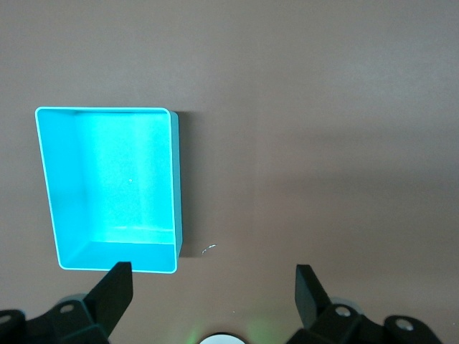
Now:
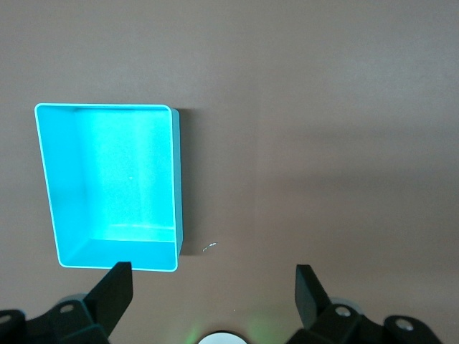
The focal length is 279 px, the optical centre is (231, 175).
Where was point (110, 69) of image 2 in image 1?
[110, 73]
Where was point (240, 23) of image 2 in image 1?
[238, 27]
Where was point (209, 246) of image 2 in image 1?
[208, 247]
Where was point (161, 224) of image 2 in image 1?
[160, 226]
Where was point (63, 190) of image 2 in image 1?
[63, 192]
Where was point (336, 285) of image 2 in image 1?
[335, 286]
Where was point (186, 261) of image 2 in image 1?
[186, 263]
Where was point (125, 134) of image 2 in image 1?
[124, 137]
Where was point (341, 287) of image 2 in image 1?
[340, 288]
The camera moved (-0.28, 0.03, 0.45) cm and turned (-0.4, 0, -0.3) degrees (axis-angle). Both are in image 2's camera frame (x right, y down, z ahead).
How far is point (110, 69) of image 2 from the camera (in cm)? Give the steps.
Match in image 1: (110, 73)
Lens distortion: small
Without the rotation = (110, 73) rotated by (0.4, 0, 0.3) degrees = (110, 70)
Disparity in y = 70 - 69 = 1 px, too small to triangulate
Depth by eye ≈ 55.1 cm
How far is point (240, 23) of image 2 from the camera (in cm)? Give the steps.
Match in image 1: (238, 27)
Lens distortion: small
Without the rotation = (238, 27) rotated by (0.4, 0, 0.3) degrees = (239, 25)
Disparity in y = 25 - 23 = 2 px, too small to triangulate
Depth by eye ≈ 52.3 cm
